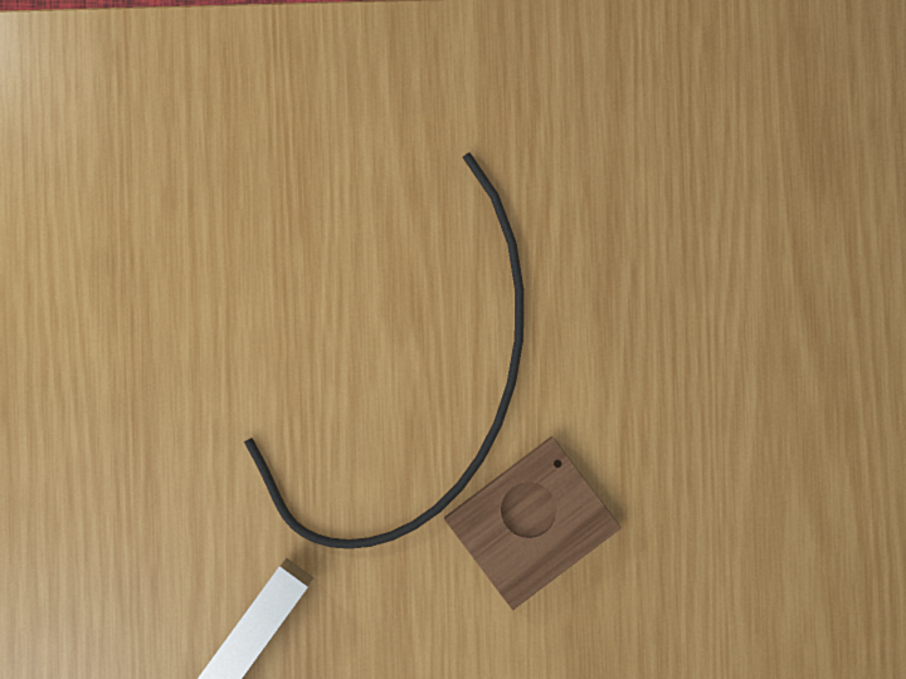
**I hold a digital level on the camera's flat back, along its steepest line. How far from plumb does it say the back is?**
89°

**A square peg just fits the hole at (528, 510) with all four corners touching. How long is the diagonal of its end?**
3.7 centimeters

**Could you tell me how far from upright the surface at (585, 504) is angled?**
90°

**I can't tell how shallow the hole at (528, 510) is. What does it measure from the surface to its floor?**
0.4 centimeters

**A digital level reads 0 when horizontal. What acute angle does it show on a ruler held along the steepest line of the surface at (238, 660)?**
0°

